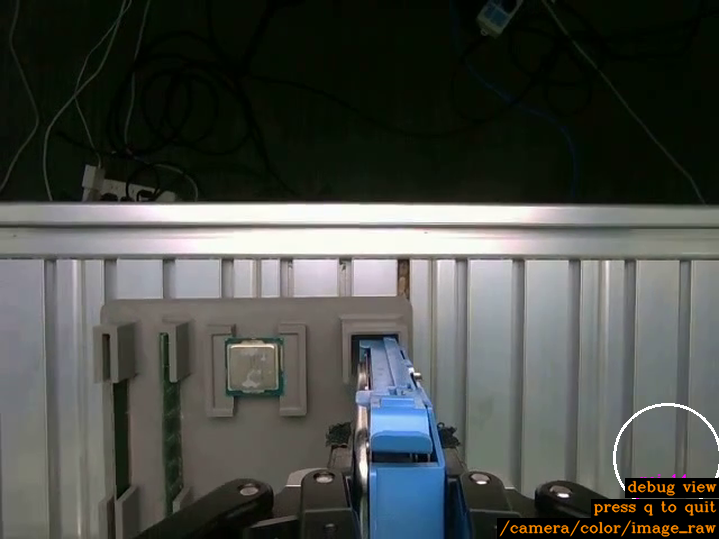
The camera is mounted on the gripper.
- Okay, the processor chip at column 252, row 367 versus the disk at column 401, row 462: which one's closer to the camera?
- the disk
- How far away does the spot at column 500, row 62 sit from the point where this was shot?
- ~1.116 m
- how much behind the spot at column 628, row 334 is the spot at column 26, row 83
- ~0.795 m
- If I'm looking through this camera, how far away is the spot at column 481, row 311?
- ~0.305 m
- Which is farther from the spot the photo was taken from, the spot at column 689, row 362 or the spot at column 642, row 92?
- the spot at column 642, row 92
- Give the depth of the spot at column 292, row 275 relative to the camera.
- ~0.302 m
